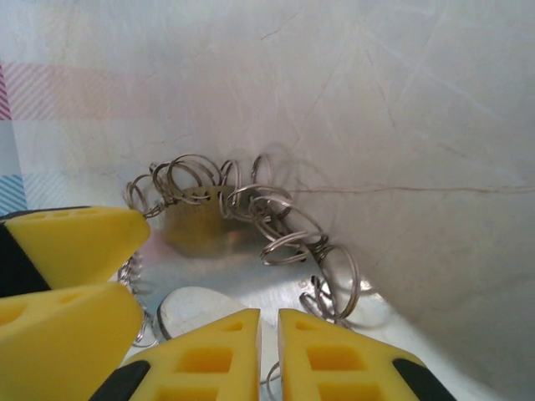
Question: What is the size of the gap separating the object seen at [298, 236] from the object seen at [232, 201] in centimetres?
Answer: 1.1 cm

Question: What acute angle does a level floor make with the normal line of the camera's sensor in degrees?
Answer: 44°

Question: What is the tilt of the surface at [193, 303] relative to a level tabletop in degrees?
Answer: 0°

